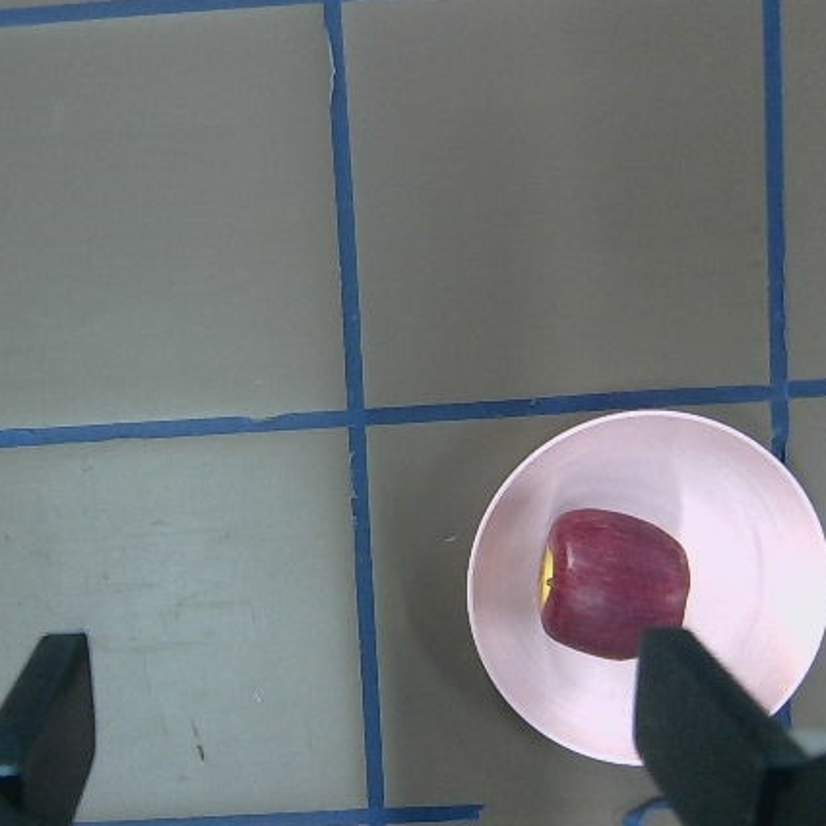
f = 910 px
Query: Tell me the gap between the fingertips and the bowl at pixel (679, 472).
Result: 409 millimetres.
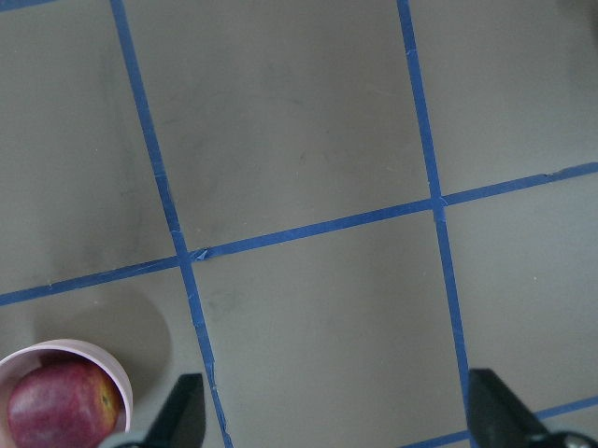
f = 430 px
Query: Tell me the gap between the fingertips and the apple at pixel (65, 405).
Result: 282 millimetres.
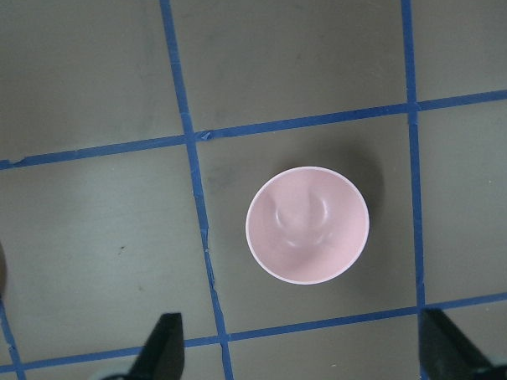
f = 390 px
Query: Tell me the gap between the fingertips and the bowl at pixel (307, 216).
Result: 267 millimetres.
